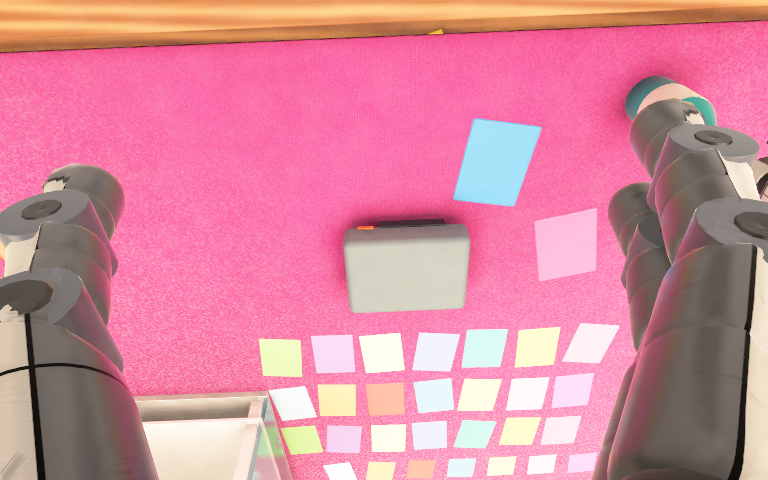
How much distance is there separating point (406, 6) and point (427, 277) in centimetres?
34.2

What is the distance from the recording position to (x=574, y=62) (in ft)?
1.812

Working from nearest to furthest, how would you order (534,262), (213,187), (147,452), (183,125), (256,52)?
1. (147,452)
2. (256,52)
3. (183,125)
4. (213,187)
5. (534,262)

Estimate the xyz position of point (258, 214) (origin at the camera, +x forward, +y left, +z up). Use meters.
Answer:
(0.664, 0.175, 0.036)

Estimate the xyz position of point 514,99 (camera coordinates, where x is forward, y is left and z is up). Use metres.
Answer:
(0.576, -0.158, 0.170)

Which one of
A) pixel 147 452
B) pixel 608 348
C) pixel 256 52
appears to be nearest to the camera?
pixel 147 452

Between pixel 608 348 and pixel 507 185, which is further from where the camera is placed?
pixel 608 348

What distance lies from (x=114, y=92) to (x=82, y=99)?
0.041m

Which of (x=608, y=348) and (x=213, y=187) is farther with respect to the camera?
(x=608, y=348)

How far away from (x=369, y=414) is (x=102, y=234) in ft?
2.953

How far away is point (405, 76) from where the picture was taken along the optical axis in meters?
0.557

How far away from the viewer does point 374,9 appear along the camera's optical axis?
464 mm

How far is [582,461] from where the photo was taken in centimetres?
106.1

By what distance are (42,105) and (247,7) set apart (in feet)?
0.991

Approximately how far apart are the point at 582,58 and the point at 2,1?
0.599 metres

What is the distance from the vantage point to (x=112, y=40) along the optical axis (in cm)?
53.3

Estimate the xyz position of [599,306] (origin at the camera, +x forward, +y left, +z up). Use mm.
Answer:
(783, -354, -109)

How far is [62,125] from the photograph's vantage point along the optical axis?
0.582m

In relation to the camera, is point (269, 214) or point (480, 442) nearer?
point (269, 214)

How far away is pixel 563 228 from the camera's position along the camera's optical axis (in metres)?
0.687

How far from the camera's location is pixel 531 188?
0.649m

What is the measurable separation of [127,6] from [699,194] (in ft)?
1.730

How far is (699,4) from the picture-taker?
1.534 feet
